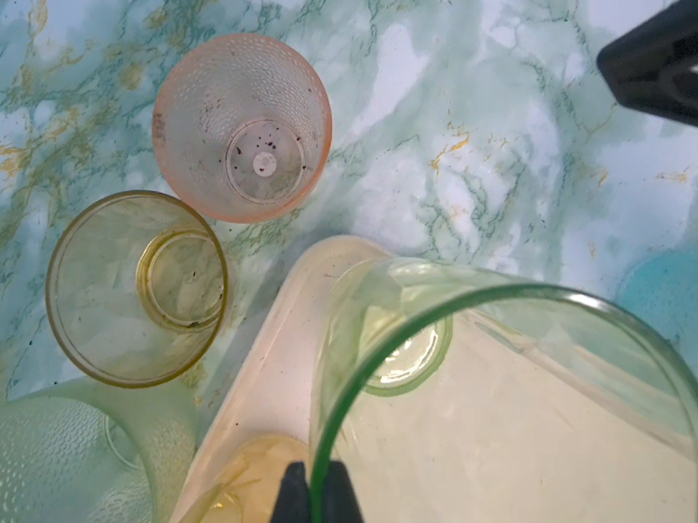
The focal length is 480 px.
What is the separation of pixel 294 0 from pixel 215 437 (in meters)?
0.236

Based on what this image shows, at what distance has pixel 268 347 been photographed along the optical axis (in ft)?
0.882

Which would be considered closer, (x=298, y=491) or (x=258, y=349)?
(x=298, y=491)

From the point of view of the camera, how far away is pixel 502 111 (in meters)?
0.278

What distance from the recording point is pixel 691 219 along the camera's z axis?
0.286 metres

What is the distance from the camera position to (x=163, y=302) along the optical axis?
10.41 inches

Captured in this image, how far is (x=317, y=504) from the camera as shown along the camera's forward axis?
88 millimetres

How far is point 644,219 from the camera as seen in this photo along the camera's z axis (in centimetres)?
28.4

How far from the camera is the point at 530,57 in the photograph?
279 mm

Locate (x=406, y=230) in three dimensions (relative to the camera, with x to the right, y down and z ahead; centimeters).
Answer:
(3.1, -1.8, 27.5)

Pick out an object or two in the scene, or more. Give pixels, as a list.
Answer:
- green glass (526, 483)
- pink glass (242, 110)

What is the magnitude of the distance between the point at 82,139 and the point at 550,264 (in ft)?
0.896

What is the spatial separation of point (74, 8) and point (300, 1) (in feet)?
0.440

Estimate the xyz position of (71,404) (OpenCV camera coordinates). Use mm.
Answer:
(-98, 47, 166)

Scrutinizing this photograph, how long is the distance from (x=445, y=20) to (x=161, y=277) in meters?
0.213

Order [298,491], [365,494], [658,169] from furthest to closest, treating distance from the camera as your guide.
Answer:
[658,169] → [365,494] → [298,491]

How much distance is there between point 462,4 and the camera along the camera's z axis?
27.6 cm
